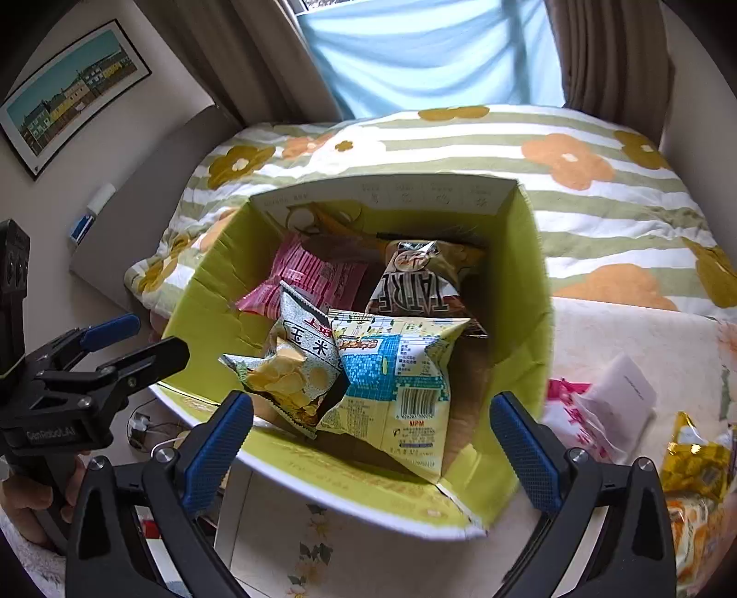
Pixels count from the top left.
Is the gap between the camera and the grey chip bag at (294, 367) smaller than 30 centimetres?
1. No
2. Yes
2. Yes
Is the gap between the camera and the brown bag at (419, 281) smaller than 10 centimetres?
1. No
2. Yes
1. No
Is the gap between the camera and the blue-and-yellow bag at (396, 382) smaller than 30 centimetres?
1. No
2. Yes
2. Yes
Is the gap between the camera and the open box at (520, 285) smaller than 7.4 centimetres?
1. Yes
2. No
2. No
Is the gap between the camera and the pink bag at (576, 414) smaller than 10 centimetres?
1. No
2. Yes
1. No
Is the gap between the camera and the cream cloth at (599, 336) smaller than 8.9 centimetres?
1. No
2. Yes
1. No
